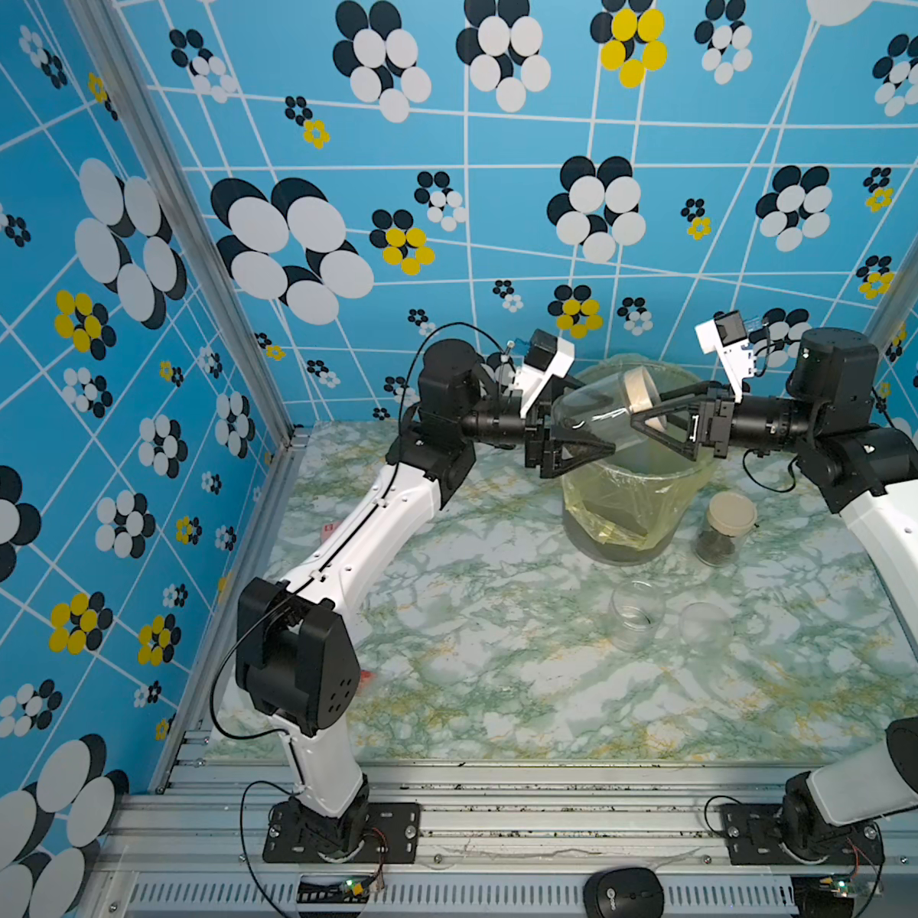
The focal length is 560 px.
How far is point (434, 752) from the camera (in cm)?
82.1
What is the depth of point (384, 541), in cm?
53.5
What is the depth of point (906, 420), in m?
1.01
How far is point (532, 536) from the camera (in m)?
1.06
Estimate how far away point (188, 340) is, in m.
0.93
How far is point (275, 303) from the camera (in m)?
1.03
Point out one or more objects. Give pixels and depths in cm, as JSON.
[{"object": "clear plastic tea jar", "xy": [636, 606], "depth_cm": 96.1}]
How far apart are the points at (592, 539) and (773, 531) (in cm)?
40.0
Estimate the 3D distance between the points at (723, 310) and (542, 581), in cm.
60.1
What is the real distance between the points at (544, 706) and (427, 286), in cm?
73.6
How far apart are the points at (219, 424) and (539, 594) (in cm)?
65.4
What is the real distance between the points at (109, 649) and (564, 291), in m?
0.89
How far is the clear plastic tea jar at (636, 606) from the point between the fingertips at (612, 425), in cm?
42.2
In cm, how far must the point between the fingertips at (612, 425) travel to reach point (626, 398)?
5.8
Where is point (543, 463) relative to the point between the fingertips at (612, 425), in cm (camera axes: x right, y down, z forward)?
-8.2, 4.5, -3.5
